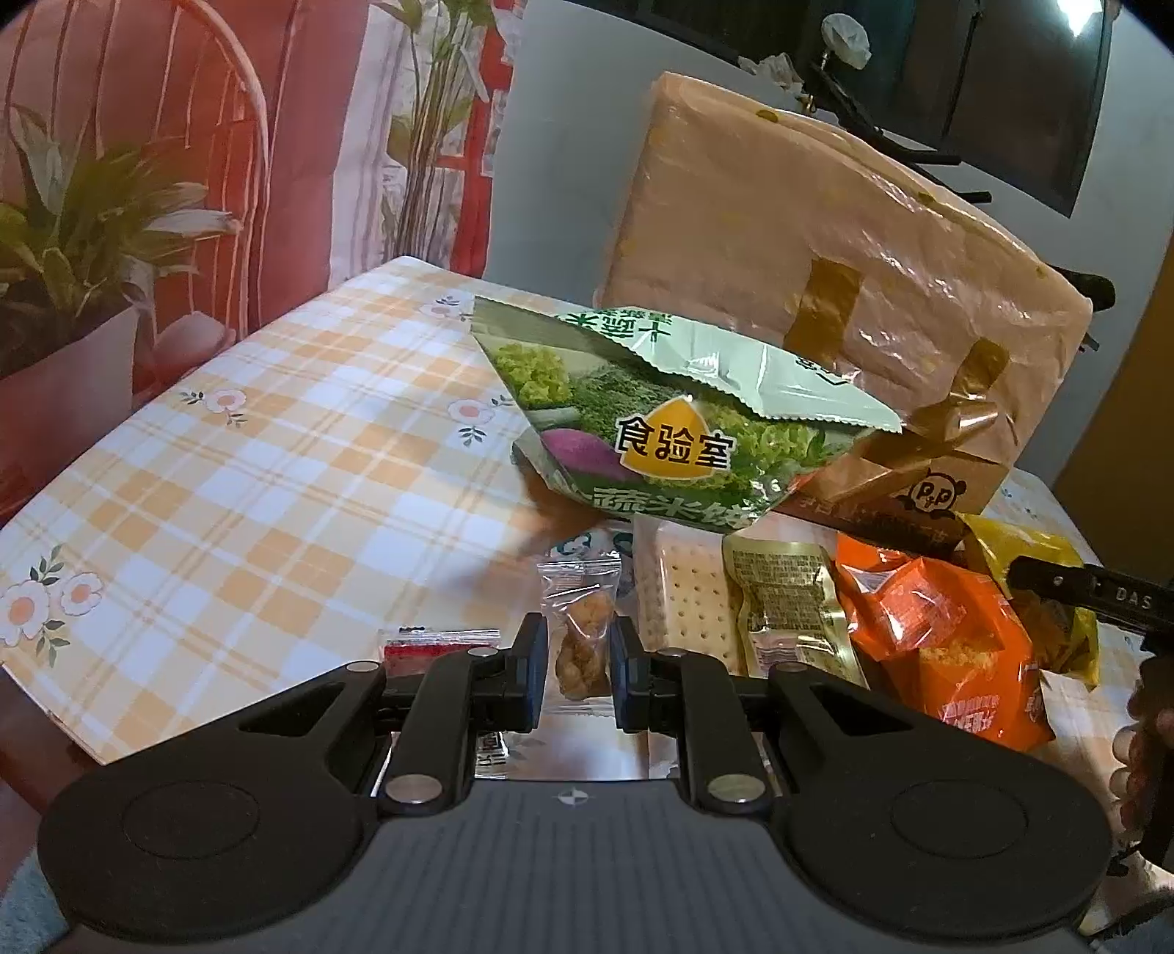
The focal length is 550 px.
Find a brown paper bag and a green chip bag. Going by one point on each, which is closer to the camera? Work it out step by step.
Brown paper bag: pixel (822, 294), depth ≈ 24.4 cm
Green chip bag: pixel (661, 434), depth ≈ 18.7 cm
Compare the depths: 18.7 < 24.4
Answer: green chip bag
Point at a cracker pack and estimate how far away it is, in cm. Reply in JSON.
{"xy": [687, 602], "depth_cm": 20.5}
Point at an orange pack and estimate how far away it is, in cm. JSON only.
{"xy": [947, 646], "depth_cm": 19.2}
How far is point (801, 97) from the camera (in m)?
1.262
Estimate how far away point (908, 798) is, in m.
0.050
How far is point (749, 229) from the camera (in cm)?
23.2
